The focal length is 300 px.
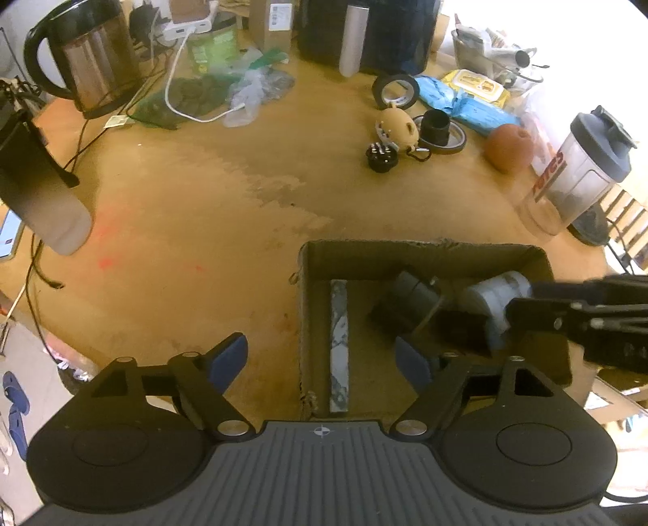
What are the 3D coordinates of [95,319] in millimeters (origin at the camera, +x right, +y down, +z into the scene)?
(-251, 55, 262)

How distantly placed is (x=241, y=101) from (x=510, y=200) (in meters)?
0.433

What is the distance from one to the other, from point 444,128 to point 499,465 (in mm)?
406

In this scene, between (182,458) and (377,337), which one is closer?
(182,458)

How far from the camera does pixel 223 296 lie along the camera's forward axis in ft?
0.934

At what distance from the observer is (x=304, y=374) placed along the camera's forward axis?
0.626 feet

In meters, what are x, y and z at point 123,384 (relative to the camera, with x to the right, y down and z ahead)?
(-0.064, 0.037, 0.077)

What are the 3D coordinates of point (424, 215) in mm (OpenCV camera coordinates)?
(123, -65, 340)

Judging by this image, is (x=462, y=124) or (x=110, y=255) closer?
(x=110, y=255)

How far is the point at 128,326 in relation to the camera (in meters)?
0.263

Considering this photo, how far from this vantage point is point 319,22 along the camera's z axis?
1.318 ft

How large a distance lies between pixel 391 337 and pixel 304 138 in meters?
0.283

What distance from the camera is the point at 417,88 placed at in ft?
1.268

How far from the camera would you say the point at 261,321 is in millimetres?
276

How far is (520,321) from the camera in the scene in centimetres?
19.9

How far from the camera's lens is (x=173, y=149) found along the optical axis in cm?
37.1

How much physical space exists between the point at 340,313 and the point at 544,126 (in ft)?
1.533

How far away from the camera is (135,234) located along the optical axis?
1.016 ft

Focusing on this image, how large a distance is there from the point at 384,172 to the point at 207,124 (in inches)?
10.73

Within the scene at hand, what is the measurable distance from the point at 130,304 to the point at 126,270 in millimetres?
44

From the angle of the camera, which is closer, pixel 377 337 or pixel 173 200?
pixel 377 337

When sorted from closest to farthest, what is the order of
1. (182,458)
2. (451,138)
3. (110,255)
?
(182,458)
(110,255)
(451,138)

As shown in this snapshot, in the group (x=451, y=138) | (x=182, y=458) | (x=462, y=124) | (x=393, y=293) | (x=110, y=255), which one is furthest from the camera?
(x=462, y=124)
